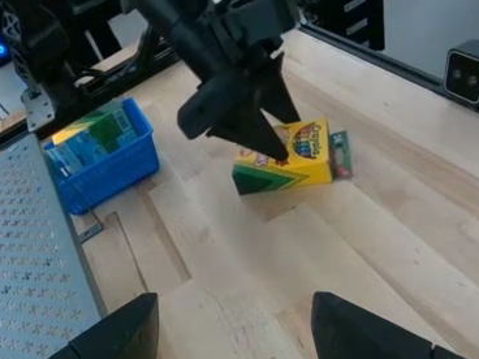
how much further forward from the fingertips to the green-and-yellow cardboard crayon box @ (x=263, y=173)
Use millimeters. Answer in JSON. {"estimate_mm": 320}
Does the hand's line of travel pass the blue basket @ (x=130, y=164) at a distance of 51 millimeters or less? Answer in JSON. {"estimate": false}
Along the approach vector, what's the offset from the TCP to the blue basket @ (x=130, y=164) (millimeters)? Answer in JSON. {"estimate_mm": 402}
